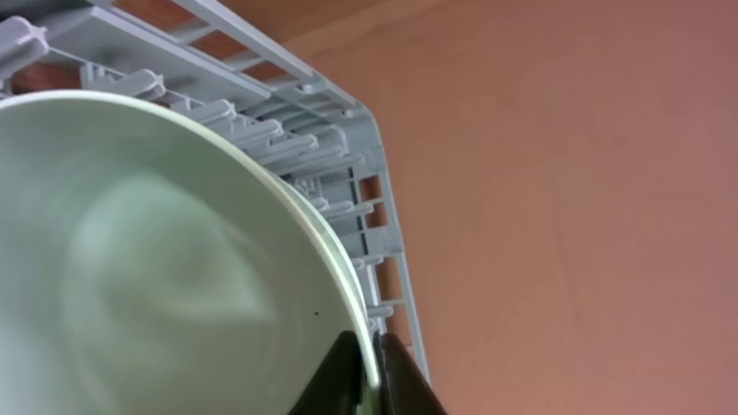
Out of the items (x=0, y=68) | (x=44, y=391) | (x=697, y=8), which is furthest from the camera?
(x=697, y=8)

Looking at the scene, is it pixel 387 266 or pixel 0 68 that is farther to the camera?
pixel 387 266

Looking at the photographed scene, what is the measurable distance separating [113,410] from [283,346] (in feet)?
0.19

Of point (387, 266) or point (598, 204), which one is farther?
point (387, 266)

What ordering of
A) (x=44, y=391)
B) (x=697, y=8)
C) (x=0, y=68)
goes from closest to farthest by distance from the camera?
(x=44, y=391)
(x=0, y=68)
(x=697, y=8)

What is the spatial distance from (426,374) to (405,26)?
39.0 centimetres

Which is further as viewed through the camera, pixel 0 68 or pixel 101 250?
pixel 0 68

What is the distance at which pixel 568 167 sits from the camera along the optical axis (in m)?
0.43

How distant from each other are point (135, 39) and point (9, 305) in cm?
16.7

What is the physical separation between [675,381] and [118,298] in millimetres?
503

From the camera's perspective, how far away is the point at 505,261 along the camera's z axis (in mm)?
458

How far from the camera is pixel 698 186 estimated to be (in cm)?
39.7

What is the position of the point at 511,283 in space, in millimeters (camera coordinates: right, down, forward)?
(154, 82, 457)

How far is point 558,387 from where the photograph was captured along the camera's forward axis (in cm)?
45.4

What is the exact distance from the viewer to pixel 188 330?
13.5cm

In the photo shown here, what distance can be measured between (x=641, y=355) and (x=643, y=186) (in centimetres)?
17.2

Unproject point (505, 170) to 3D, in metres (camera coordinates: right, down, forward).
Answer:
(0.146, -0.040, 0.452)

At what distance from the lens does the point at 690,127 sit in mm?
394

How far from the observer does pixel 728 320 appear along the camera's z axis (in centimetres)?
40.2

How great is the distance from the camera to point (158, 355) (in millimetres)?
135

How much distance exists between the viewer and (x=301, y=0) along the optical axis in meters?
0.44

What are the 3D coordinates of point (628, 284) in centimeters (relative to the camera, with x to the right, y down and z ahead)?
(26.2, 7.8, 42.4)

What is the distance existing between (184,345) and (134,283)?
2.5 cm
